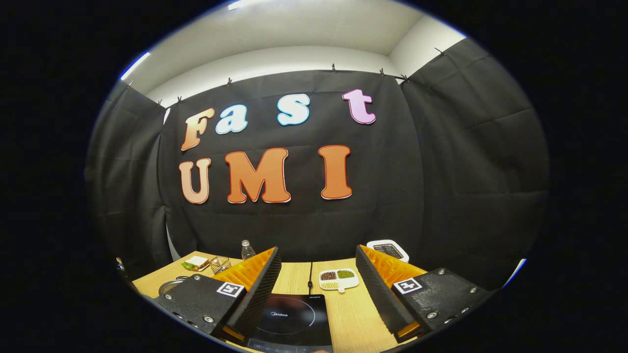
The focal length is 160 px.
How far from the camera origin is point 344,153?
0.845 meters

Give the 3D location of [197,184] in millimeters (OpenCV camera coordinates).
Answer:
(-742, 28, 788)

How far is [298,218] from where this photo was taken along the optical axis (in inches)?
32.20

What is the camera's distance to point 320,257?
80.4cm

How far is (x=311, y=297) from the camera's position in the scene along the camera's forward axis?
0.385 metres

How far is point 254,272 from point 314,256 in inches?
32.43

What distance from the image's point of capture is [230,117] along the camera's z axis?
2.717ft

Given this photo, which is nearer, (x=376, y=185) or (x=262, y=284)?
(x=262, y=284)

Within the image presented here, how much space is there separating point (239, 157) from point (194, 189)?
398 millimetres

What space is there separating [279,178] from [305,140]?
27.3 cm

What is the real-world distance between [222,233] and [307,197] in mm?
593

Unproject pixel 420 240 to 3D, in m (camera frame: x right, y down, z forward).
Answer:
(0.680, 0.442, 0.777)

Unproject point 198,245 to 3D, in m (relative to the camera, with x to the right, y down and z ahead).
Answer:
(-0.807, 0.514, 0.776)

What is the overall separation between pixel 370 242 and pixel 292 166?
57.8 centimetres

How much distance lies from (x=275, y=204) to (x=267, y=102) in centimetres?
72.1

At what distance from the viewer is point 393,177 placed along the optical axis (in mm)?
829

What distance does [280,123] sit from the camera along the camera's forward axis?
2.787ft

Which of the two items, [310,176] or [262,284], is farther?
[310,176]

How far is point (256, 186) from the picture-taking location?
0.823 metres

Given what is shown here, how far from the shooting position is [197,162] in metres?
0.792
